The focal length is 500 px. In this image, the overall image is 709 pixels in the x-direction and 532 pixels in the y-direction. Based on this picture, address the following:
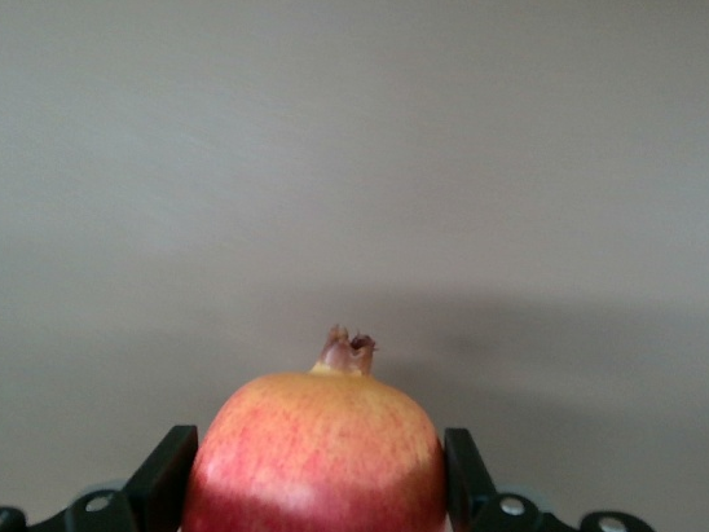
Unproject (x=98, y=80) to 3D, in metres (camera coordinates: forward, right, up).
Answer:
(0.254, -0.131, 0.095)

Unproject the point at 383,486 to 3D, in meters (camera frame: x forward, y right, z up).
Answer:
(0.119, 0.007, -0.052)

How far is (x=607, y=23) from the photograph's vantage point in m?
0.245

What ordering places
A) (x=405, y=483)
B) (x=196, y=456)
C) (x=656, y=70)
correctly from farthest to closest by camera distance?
(x=656, y=70) > (x=196, y=456) > (x=405, y=483)

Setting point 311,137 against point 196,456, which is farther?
point 311,137

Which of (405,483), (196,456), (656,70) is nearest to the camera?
(405,483)

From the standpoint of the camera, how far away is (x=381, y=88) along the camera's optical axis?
0.821ft

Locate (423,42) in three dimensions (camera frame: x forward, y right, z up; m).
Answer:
(0.248, 0.035, 0.112)

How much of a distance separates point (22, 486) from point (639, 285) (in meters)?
0.341

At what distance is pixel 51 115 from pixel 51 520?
0.709 ft

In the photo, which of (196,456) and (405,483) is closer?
(405,483)

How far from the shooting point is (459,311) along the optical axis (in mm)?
255

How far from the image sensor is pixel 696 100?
245 millimetres

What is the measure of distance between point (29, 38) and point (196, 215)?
4.88 inches

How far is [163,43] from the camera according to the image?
9.92 inches

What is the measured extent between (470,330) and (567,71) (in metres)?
0.138

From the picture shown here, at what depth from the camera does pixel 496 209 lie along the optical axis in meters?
0.252

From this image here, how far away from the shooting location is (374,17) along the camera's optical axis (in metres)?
0.248

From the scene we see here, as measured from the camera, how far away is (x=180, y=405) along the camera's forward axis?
0.263 meters

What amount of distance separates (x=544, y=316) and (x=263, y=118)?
17.4cm

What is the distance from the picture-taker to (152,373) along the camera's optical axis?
0.860 feet

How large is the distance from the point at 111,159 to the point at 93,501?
19.3 cm

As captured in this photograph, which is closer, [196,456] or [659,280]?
[196,456]
